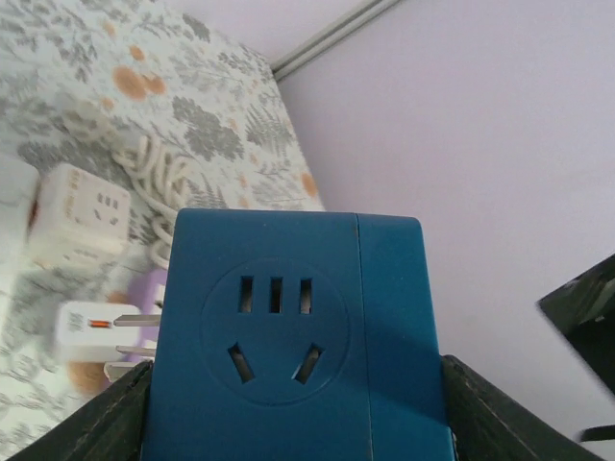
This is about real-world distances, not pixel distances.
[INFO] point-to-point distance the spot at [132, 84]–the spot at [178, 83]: 8.2 centimetres.
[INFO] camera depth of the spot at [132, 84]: 45.4 centimetres.
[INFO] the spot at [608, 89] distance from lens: 61.0 centimetres.
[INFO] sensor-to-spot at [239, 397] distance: 7.9 centimetres.
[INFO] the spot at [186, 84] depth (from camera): 54.1 centimetres.
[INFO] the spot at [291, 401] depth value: 8.0 centimetres.
